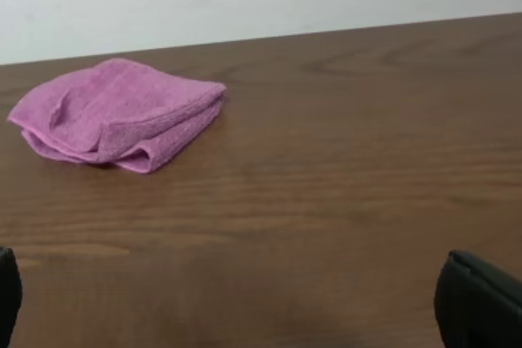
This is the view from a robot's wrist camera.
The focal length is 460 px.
Fingertips to the smaller purple cloth @ <137, 127>: how far (metres)? Roughly is fine. Return JSON. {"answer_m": 0.31}
